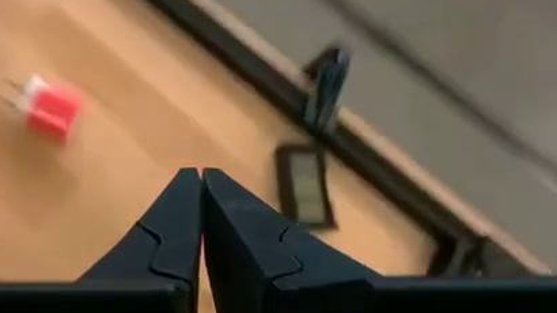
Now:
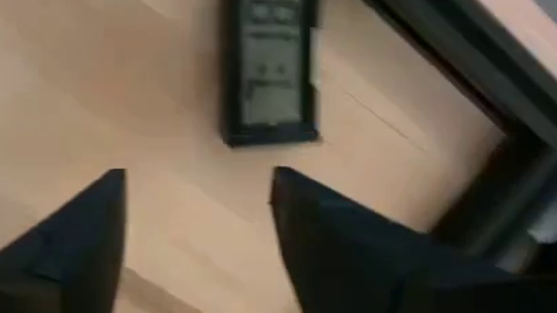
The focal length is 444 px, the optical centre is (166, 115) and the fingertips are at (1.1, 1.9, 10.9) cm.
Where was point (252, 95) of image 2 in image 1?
[299, 205]
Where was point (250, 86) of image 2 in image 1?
[298, 200]
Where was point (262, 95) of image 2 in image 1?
[304, 205]
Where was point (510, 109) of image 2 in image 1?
[432, 221]
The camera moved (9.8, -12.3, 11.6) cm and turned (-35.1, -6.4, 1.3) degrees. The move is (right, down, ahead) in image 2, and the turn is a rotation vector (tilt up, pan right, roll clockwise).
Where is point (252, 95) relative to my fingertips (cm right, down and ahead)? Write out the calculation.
Same point in image 1: (299, 205)
Lens distortion: small
Without the rotation = (299, 205) rotated by (35.1, 6.4, -1.3) degrees = (368, -86)
Parallax in y = -86 - 95 = -181 px
Pixels from centre = -86 - 115 = -201 px
Depth = (focal length * move down - pixels from centre * move ahead) / parallax = (444 * (-12.3) - (-201) * 11.6) / (-181) = (-5461.2 - (-2331.6)) / (-181) = -3129.6 / (-181) = 17.3 cm
Right of the camera = (x - centre x) * depth / focal length = (252 - 166) * 17.3 / 444 = 3.4 cm
Down from the camera = (y - centre y) * depth / focal length = (95 - 115) * 17.3 / 444 = -0.8 cm
Offset = (right, down, depth) - fingertips = (3.4, -0.8, 17.3) - (1.1, 1.9, 10.9) = (2.3, -2.7, 6.4) cm
Would closing now pinch that exact spot? no
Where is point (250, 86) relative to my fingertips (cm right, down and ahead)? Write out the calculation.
Same point in image 1: (298, 200)
Lens distortion: small
Without the rotation = (298, 200) rotated by (35.1, 6.4, -1.3) degrees = (368, -92)
Parallax in y = -92 - 86 = -178 px
Pixels from centre = -92 - 115 = -207 px
Depth = (focal length * move down - pixels from centre * move ahead) / parallax = (444 * (-12.3) - (-207) * 11.6) / (-178) = (-5461.2 - (-2401.2)) / (-178) = -3060 / (-178) = 17.2 cm
Right of the camera = (x - centre x) * depth / focal length = (250 - 166) * 17.2 / 444 = 3.3 cm
Down from the camera = (y - centre y) * depth / focal length = (86 - 115) * 17.2 / 444 = -1.1 cm
Offset = (right, down, depth) - fingertips = (3.3, -1.1, 17.2) - (1.1, 1.9, 10.9) = (2.2, -3.0, 6.3) cm
Would closing now pinch that exact spot? no
